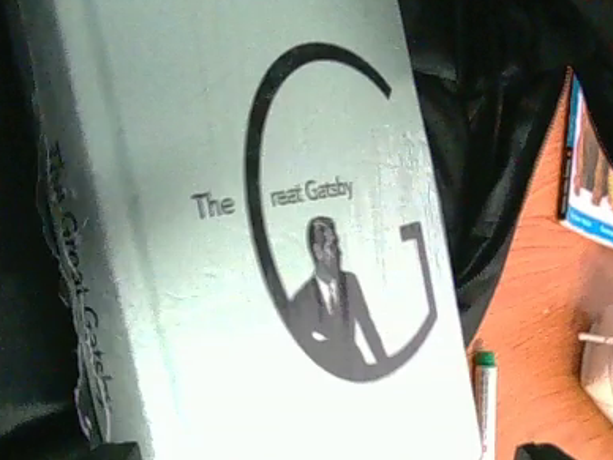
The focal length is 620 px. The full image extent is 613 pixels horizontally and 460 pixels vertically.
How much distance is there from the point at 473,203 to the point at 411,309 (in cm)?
6.2

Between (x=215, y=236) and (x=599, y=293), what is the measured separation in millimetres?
364

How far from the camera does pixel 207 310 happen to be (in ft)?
0.46

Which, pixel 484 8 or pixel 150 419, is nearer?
pixel 150 419

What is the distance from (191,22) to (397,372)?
4.70 inches

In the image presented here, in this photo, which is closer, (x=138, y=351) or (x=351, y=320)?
(x=138, y=351)

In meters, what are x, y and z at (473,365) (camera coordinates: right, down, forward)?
(0.088, 0.072, 0.321)

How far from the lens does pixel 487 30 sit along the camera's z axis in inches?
9.48

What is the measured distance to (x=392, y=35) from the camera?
221mm

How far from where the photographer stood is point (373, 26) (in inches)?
8.28

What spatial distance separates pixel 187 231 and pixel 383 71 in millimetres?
107

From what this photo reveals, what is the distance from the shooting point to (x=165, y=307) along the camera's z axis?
131 millimetres

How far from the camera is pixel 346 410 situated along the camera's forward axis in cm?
17.2

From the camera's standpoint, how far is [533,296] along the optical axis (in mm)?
366

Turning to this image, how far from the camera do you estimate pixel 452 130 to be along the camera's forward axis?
246 mm

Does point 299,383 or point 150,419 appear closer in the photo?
point 150,419

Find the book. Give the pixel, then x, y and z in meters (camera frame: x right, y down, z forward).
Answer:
(251,195), at (-0.014, -0.009, 0.156)

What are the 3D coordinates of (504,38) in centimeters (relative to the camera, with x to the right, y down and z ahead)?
(7.7, -7.4, 23.9)
